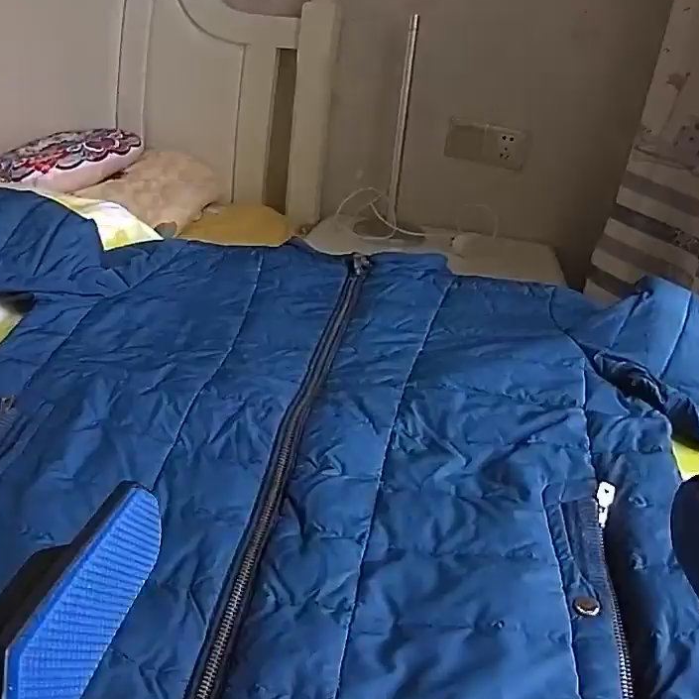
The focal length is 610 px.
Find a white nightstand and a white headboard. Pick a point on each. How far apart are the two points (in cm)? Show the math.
White nightstand: at (487, 257), depth ≈ 124.7 cm
White headboard: at (73, 20), depth ≈ 121.0 cm
Offset in the image plane ≈ 116.9 cm
Depth offset = 124.7 - 121.0 = 3.7 cm
Distance = √(offset in the image plane² + depth offset²) = √(116.9² + 3.7²) = 117.0 cm
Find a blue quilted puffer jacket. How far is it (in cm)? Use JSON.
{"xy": [414, 682], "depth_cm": 21.9}
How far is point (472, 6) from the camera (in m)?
1.202
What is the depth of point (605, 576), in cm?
30.0
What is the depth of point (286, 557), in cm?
27.8
